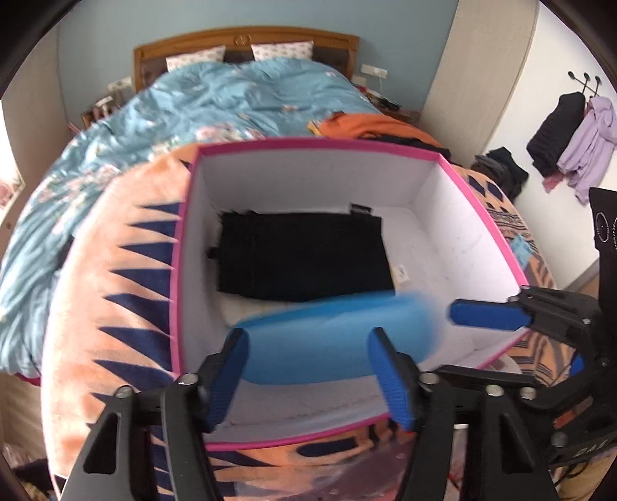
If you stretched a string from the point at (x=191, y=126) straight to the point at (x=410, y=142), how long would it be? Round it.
Around 27 inches.
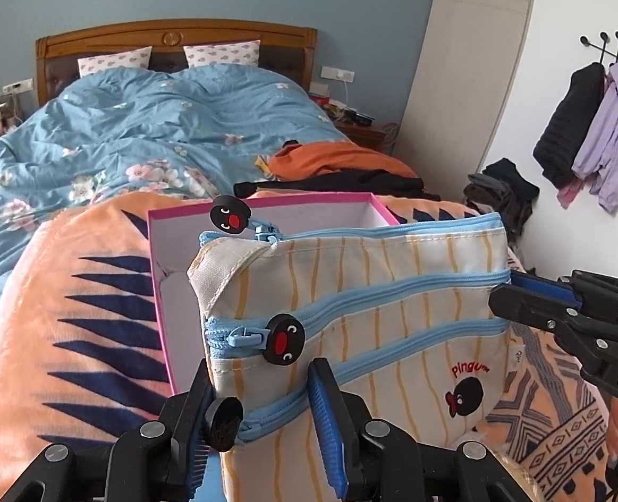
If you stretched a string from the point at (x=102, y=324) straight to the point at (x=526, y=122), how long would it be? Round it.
Around 77 inches.
